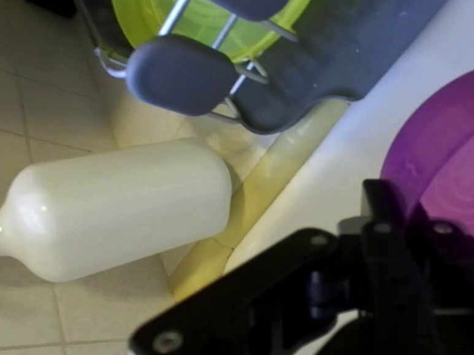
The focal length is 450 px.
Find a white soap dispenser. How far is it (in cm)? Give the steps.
Location: (121, 209)
Opposite edges: (58, 160), (77, 278)
Apparent size = √((77 - 58)² + (278 - 160)²) = 120 px
Physical size ≈ 7.8 cm
Depth = focal length × physical size / apparent size = 450 × 7.8 / 120 = 29.2 cm
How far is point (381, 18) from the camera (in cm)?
27.3
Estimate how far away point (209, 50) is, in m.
0.226
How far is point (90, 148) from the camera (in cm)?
48.3
